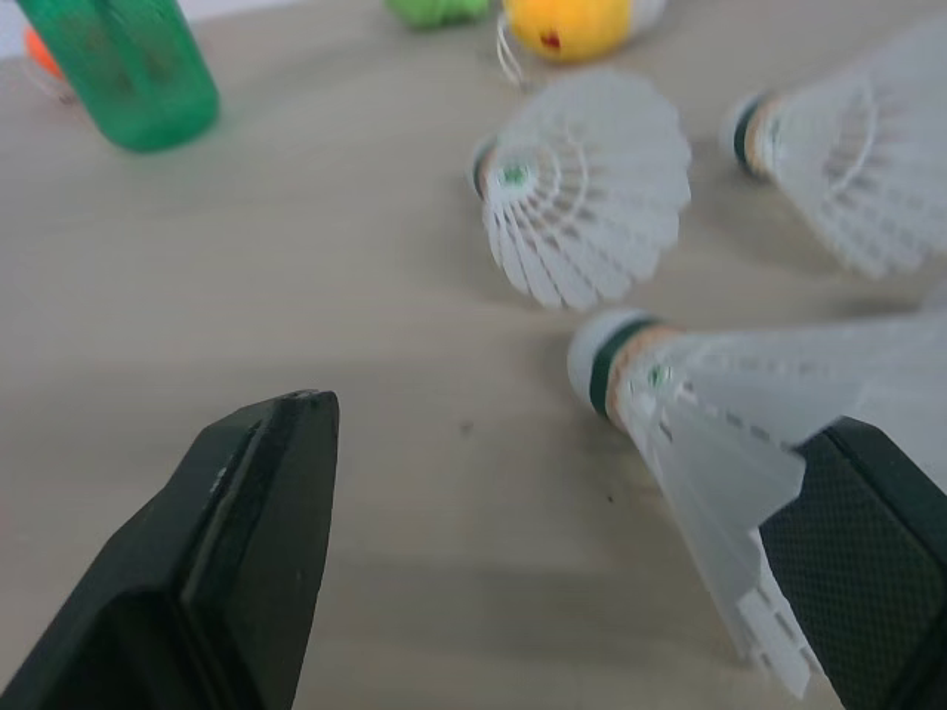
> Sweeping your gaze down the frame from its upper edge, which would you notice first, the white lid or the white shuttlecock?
The white shuttlecock.
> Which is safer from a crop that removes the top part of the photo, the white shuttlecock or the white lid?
The white lid.
